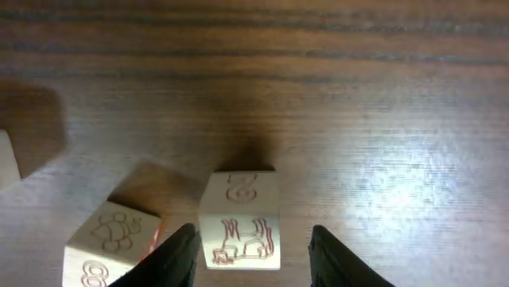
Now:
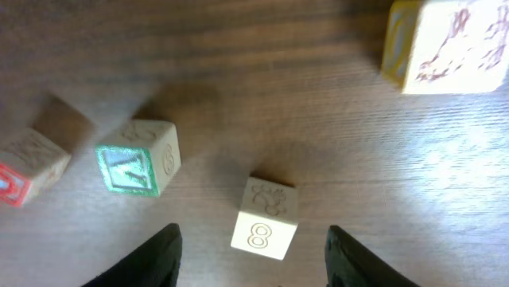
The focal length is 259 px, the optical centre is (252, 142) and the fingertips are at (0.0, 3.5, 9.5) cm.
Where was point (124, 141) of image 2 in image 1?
out of view
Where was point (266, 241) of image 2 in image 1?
[103, 283]
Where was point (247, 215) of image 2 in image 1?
[76, 251]
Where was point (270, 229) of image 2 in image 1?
[105, 268]
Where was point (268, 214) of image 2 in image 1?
[103, 251]
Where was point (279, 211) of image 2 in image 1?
[121, 247]
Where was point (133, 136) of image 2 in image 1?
out of view
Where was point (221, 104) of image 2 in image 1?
[64, 113]
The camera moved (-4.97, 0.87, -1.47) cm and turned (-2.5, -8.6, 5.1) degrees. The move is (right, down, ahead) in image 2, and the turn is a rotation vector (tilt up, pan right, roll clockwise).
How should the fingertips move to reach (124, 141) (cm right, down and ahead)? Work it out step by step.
In image 1: out of view, so can't triangulate
Estimated depth ≈ 12.6 cm
Right of the camera = (x - centre x) * depth / focal length = (124 - 252) * 12.6 / 259 = -6.2 cm
Down from the camera = (y - centre y) * depth / focal length = (141 - 142) * 12.6 / 259 = 0.0 cm
Offset = (right, down, depth) - fingertips = (-6.2, 0.0, 12.6) - (0.0, 3.5, 9.5) = (-6.2, -3.5, 3.1) cm
Between the fingers? no
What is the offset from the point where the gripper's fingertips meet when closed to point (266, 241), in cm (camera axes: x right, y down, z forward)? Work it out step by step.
In image 1: (103, 283)
Lens distortion: small
Corrected for the turn = (103, 283) rotated by (2.5, 8.6, -5.1) degrees = (165, 270)
Parallax in x = 165 - 266 = -101 px
Pixels from centre = 165 - 252 = -87 px
Depth = (focal length * move right - pixels from centre * move ahead) / parallax = (259 * (-4.97) - (-87) * (-1.47)) / (-101) = (-1287.23 - 127.89) / (-101) = -1415.12 / (-101) = 14.0 cm
Right of the camera = (x - centre x) * depth / focal length = (266 - 252) * 14.0 / 259 = 0.8 cm
Down from the camera = (y - centre y) * depth / focal length = (241 - 142) * 14.0 / 259 = 5.4 cm
Offset = (right, down, depth) - fingertips = (0.8, 5.4, 14.0) - (0.0, 3.5, 9.5) = (0.8, 1.9, 4.5) cm
Between the fingers? no
